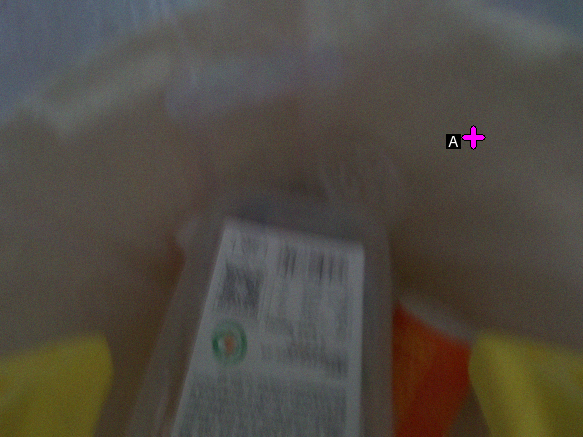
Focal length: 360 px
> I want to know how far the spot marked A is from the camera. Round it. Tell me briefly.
Close to 18 cm.
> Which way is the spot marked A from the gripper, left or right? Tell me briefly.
Right, I think.
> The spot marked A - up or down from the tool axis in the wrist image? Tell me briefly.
Shift up.
